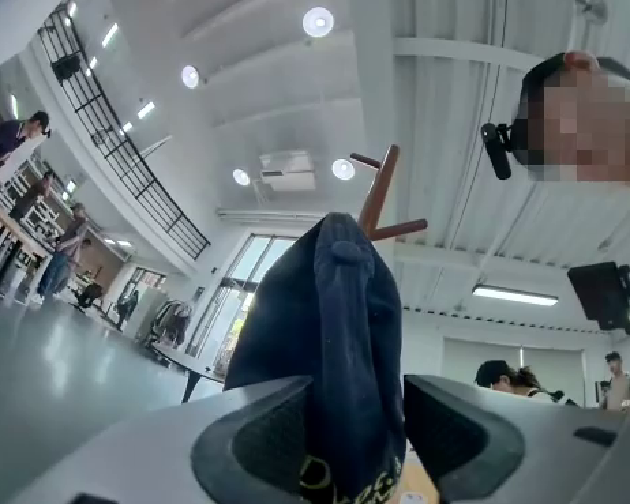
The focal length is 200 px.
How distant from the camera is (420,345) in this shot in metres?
3.375

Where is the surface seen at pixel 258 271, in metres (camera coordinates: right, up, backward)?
(-1.544, -0.519, -5.650)

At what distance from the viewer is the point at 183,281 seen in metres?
5.744

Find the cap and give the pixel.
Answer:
[329, 372]

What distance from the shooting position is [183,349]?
4.408 metres

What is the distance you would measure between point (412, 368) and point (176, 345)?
5.066 m

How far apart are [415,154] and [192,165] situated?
6.102 metres

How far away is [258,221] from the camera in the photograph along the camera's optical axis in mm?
6467

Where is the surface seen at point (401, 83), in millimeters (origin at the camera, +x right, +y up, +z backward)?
(516, 1165, -1124)

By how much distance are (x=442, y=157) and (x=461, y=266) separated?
4.357 ft

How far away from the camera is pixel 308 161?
5012 mm

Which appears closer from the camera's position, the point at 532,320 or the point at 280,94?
the point at 532,320

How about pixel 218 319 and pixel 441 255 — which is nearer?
pixel 441 255

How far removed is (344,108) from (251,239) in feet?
14.775

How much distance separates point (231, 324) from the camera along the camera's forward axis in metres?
4.750

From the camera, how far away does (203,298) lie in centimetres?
513.6

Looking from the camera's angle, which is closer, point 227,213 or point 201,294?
point 201,294

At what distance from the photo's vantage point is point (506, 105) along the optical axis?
918mm
